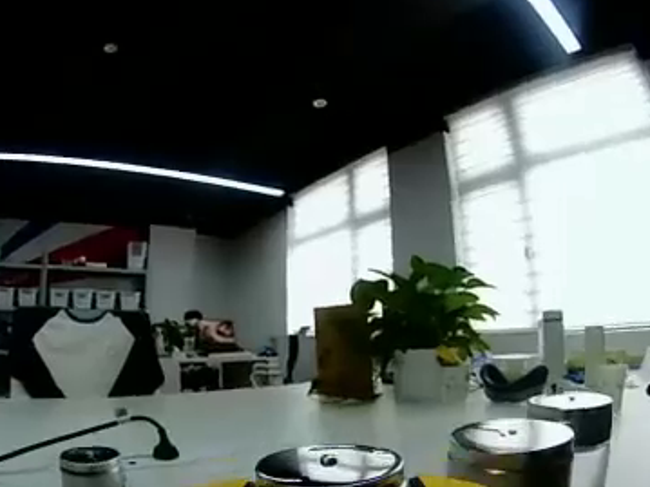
- how far point (x=250, y=241) from point (x=44, y=279)
[m] Just the number.
= 2.88
- how far point (x=131, y=162) from point (x=442, y=116)
[m] Just the number.
= 2.91
- how far point (x=201, y=274) from point (x=428, y=337)
[m] Just the number.
= 4.80
